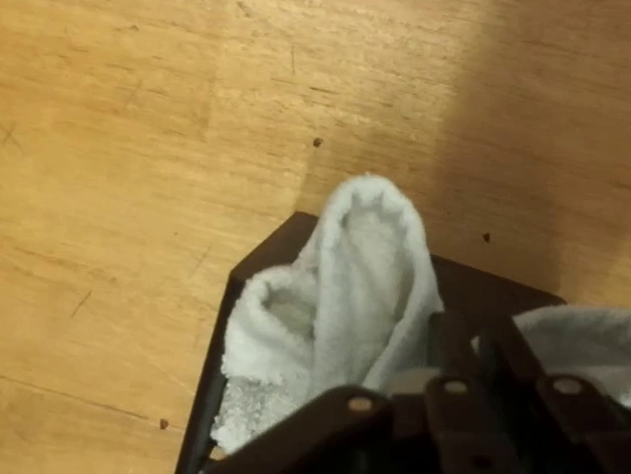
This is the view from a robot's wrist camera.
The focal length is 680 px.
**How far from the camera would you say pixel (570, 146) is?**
approximately 307 millimetres

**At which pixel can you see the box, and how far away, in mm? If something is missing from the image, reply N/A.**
(495, 287), 303 millimetres

